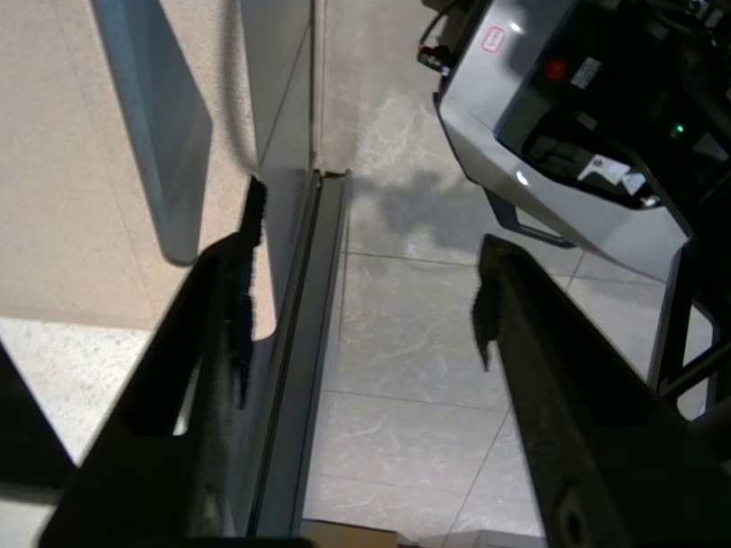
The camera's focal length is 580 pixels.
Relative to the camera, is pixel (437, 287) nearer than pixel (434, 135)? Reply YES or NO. NO
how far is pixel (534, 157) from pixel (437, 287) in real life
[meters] Around 0.544 meters.
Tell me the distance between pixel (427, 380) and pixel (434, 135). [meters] I'd say 0.776 meters.
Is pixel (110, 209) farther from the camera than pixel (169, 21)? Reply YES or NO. YES
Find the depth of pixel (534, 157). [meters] Estimated at 0.875 meters.
